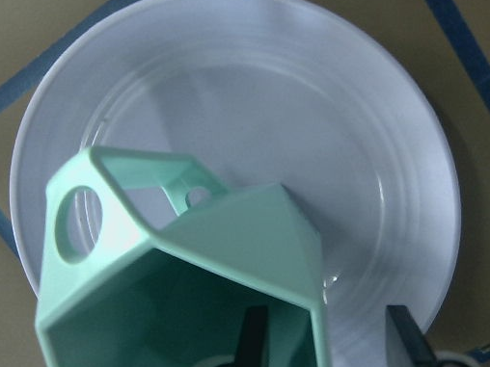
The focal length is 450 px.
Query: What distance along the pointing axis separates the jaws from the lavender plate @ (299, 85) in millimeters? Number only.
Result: 50
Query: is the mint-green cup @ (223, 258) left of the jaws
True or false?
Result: true
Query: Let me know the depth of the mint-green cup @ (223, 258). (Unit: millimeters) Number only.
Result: 113
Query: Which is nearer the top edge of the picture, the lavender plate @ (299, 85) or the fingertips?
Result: the lavender plate @ (299, 85)
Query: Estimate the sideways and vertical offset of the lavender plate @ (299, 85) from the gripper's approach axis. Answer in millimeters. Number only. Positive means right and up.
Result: (-9, 91)
